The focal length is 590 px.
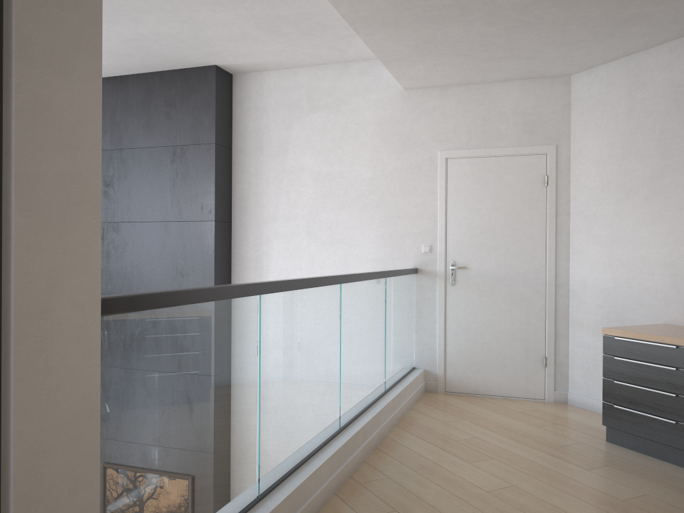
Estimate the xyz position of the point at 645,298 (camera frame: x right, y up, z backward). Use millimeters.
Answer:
(2176, -299, -4246)

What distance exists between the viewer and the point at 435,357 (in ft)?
17.2

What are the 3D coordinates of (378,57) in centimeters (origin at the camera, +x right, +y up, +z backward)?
(27, 150, -446)

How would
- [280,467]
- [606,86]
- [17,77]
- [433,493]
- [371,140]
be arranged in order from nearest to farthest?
[17,77] → [280,467] → [433,493] → [606,86] → [371,140]

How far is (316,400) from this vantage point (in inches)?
120

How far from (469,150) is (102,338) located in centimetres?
411

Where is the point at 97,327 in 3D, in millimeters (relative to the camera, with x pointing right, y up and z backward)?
(-589, -172, -1430)

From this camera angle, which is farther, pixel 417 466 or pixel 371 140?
pixel 371 140

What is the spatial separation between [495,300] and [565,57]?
2008 millimetres

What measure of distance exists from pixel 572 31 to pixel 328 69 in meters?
2.35

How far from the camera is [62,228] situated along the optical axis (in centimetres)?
132

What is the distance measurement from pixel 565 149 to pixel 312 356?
308cm

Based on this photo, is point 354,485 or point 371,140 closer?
point 354,485

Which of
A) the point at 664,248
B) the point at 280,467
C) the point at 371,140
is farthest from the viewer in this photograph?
the point at 371,140

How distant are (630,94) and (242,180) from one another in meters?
3.48

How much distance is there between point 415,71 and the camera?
480cm

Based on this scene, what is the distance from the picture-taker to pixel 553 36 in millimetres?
4004

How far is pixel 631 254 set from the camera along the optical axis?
14.3ft

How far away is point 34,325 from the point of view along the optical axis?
125 cm

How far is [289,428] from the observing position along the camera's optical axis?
273 cm

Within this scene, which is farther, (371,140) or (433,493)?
(371,140)

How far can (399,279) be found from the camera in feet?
15.6

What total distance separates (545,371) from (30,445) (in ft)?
14.5
